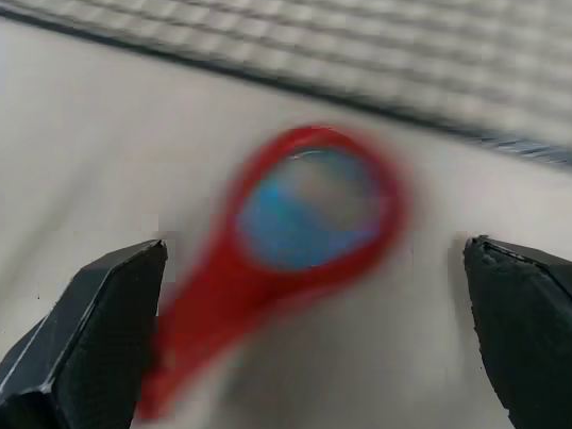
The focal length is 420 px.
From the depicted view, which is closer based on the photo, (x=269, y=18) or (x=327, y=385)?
(x=327, y=385)

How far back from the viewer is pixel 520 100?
0.429 ft

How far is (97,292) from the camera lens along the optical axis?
6.8 centimetres

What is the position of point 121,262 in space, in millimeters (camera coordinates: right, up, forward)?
(-31, -9, 77)

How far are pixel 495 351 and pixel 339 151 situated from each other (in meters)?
0.065

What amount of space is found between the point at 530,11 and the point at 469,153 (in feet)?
0.232

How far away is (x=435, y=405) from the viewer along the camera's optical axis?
9.3 centimetres

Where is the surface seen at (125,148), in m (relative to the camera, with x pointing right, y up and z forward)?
(-0.050, 0.021, 0.129)

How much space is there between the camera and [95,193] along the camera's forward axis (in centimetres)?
12.3

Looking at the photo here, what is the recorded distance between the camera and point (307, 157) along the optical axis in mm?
122

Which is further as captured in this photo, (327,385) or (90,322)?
(327,385)

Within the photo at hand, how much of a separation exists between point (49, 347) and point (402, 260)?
0.266ft

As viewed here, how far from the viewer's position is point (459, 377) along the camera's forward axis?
0.096m

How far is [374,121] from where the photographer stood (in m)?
0.127

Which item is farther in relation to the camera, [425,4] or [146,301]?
[425,4]

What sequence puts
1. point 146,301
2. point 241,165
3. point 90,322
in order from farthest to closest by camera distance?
point 241,165 > point 146,301 > point 90,322

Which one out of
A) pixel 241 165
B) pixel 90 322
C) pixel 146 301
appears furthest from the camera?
pixel 241 165

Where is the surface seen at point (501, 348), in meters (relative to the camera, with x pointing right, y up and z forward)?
(0.042, -0.026, 0.082)

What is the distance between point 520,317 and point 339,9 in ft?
0.403

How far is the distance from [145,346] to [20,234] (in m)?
0.065

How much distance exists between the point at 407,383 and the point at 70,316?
7.3 centimetres

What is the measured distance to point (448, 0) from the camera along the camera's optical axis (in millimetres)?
153

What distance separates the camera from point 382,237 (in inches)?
4.39
